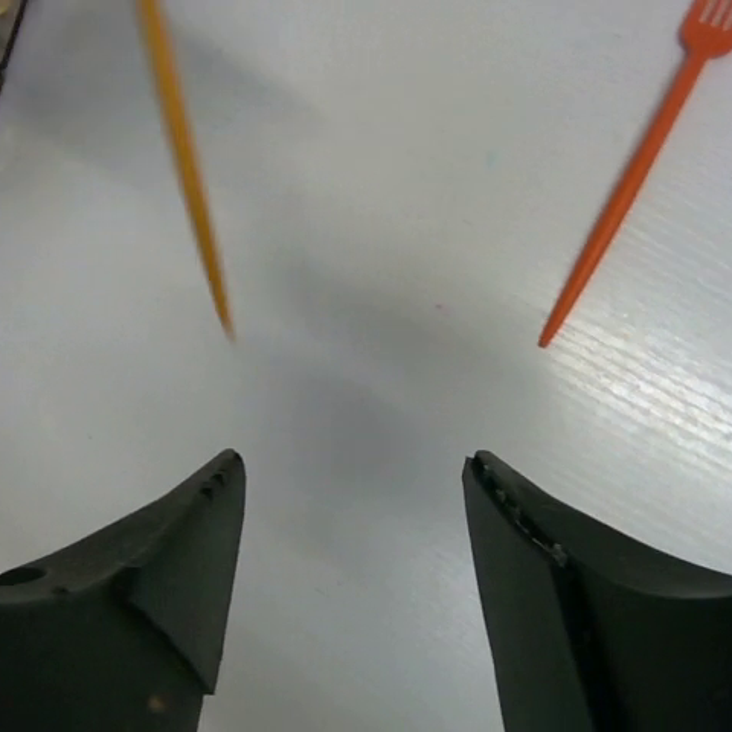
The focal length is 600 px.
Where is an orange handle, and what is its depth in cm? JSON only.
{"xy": [635, 174], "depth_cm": 24.1}
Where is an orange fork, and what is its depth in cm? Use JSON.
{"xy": [712, 41], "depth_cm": 23.3}
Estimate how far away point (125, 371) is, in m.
0.306
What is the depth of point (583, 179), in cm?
24.9
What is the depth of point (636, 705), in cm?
6.3
